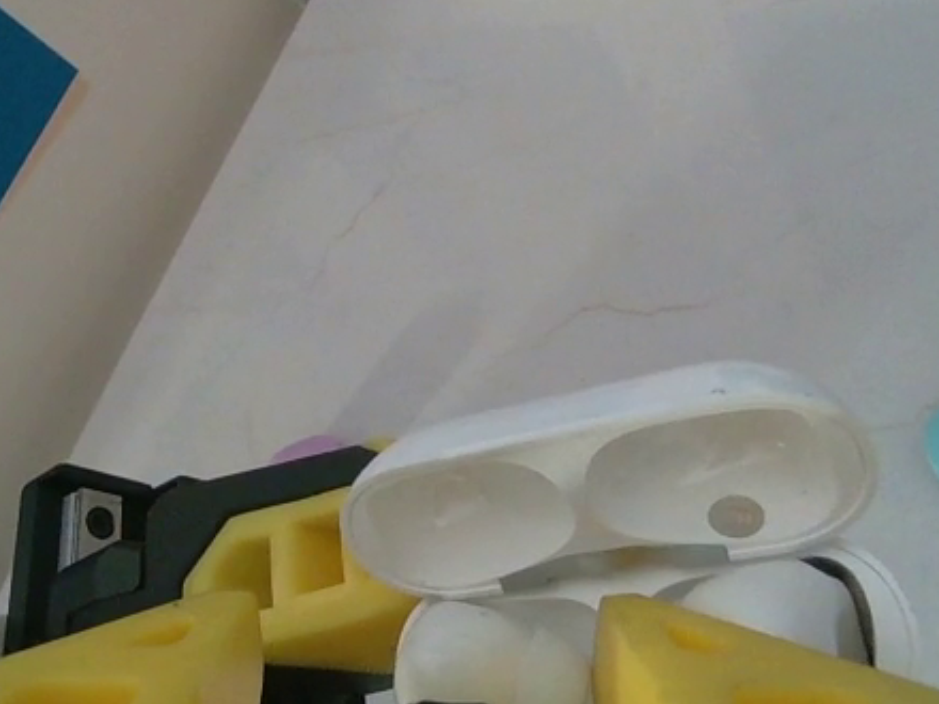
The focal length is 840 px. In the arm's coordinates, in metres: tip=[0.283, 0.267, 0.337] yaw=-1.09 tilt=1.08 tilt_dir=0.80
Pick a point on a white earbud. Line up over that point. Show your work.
White earbud: at (489, 683)
Spot straight below the gripper: (448, 640)
Gap right in the image ≈ 0.004 m
Gap up in the image ≈ -0.005 m
Image right, in the arm's axes = (cos(yaw), sin(yaw)) = (cos(-1.09), sin(-1.09)) = (0.462, -0.887)
Image up, in the arm's axes = (-sin(yaw), cos(yaw)) = (0.887, 0.462)
Move = gap right × image right + gap up × image up = 0.004 × (0.462, -0.887) + (-0.005) × (0.887, 0.462) = (-0.003, -0.006) m
Target = tip + move = (0.283, 0.267) + (-0.003, -0.006) = (0.280, 0.261) m
Length of the move = √((-0.003)² + (-0.006)²) = 0.007 m
Lined up before the move (within 0.02 m)? 0.007 < 0.02, so yes
